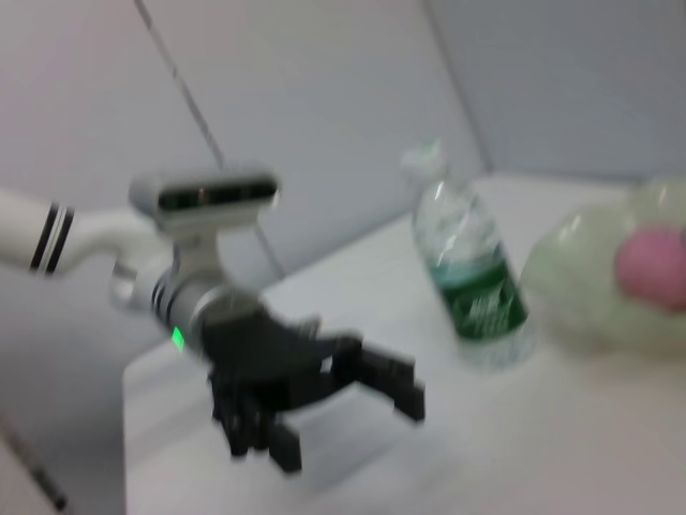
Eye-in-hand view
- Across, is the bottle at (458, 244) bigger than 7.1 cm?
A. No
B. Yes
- A
